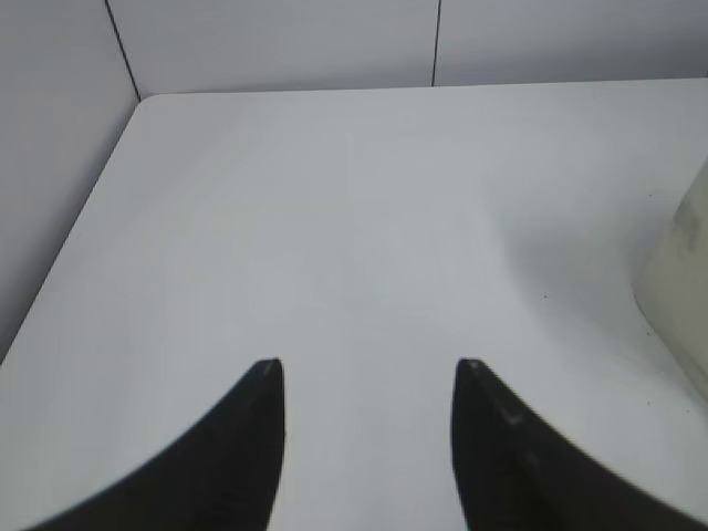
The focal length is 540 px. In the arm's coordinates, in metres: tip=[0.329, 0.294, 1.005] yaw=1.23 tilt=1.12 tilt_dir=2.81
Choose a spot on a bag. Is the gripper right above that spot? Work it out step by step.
Bag: at (677, 299)
Where the gripper would land: below the picture
Gap right in the picture ≈ 0.220 m
Gap up in the picture ≈ 0.182 m
Picture right, in the arm's axes = (cos(yaw), sin(yaw)) = (cos(1.23), sin(1.23)) = (0.334, 0.942)
Picture up, in the arm's axes = (-sin(yaw), cos(yaw)) = (-0.942, 0.334)
Move = gap right × picture right + gap up × picture up = 0.220 × (0.334, 0.942) + 0.182 × (-0.942, 0.334) = (-0.098, 0.268) m
Goal = tip + move = (0.329, 0.294) + (-0.098, 0.268) = (0.231, 0.562) m
Length of the move = √((-0.098)² + 0.268²) = 0.285 m
Lined up (within 0.02 m)? 0.285 ≥ 0.02, so no
